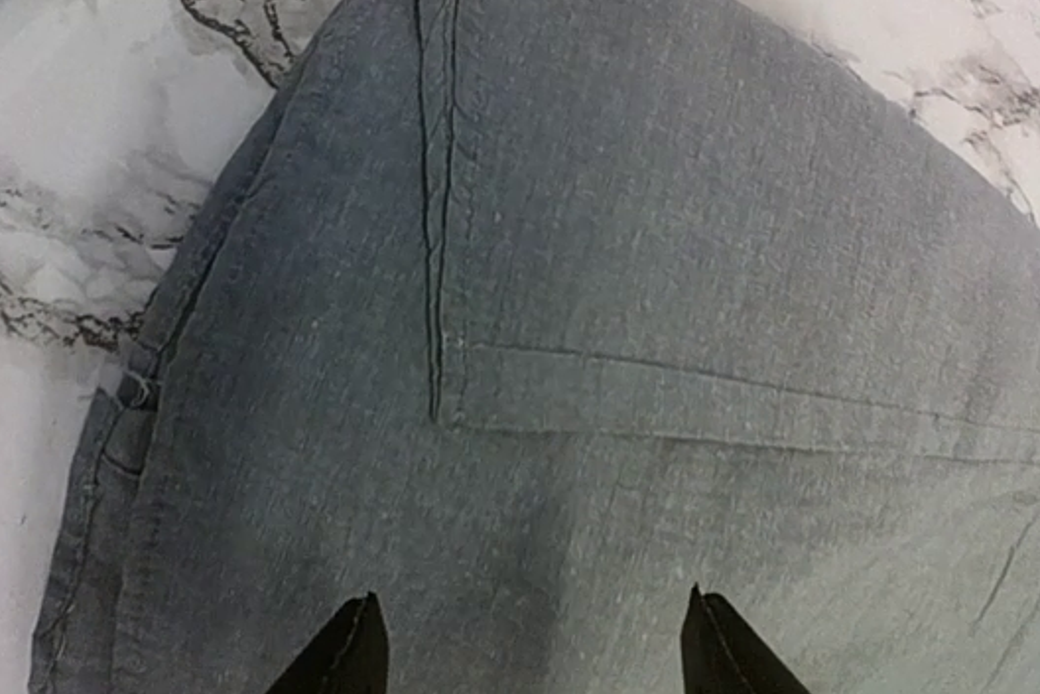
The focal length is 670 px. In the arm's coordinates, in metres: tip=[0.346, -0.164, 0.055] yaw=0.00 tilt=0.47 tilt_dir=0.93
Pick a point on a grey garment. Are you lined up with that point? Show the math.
Grey garment: pixel (576, 306)
Spot straight below the gripper: (475, 527)
Error right in the picture ≈ 0.023 m
Error up in the picture ≈ 0.046 m
Picture right, in the arm's axes = (cos(yaw), sin(yaw)) = (cos(0.00), sin(0.00)) = (1.000, 0.000)
Picture up, in the arm's axes = (-sin(yaw), cos(yaw)) = (0.000, 1.000)
Move = error right × picture right + error up × picture up = 0.023 × (1.000, 0.000) + 0.046 × (0.000, 1.000) = (0.023, 0.046) m
Target = tip + move = (0.346, -0.164) + (0.023, 0.046) = (0.369, -0.118) m
Length of the move = √(0.023² + 0.046²) = 0.051 m
Lined up (within 0.02 m)? 0.051 ≥ 0.02, so no
